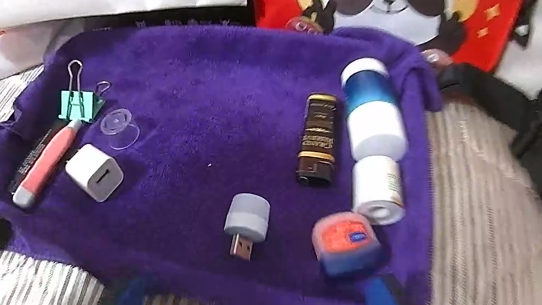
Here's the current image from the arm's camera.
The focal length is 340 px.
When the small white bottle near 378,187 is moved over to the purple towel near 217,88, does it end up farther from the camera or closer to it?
farther

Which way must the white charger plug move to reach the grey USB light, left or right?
right

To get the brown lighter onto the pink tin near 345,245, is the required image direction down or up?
down

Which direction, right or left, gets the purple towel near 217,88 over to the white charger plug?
left

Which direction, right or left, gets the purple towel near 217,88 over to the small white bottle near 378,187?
right

